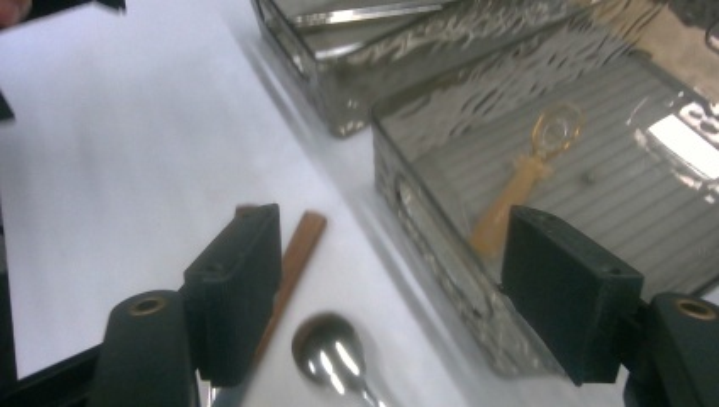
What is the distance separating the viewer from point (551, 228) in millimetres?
84

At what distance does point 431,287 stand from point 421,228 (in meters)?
0.046

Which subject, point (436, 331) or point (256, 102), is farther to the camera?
point (256, 102)

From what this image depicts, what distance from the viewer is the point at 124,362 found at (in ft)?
0.171

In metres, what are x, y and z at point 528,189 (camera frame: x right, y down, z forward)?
(0.114, -0.010, 0.248)

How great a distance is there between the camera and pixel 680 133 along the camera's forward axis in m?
0.267

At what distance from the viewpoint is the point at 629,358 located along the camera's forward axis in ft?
0.218

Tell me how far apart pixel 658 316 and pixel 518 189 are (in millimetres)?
195

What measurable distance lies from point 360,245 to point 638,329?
185 millimetres

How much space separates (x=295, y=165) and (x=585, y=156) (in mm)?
209

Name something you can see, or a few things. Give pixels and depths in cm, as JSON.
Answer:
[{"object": "wooden handle", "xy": [295, 258], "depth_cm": 23.0}, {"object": "spoon", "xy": [333, 355], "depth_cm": 21.1}]

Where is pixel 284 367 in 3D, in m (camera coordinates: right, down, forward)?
(-0.043, 0.094, 0.211)

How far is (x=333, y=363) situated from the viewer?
0.210 metres

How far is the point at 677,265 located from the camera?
0.735 feet

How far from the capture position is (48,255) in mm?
250

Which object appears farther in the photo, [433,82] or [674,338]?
[433,82]

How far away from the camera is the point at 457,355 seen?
8.25 inches

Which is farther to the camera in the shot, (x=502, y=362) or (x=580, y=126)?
(x=580, y=126)
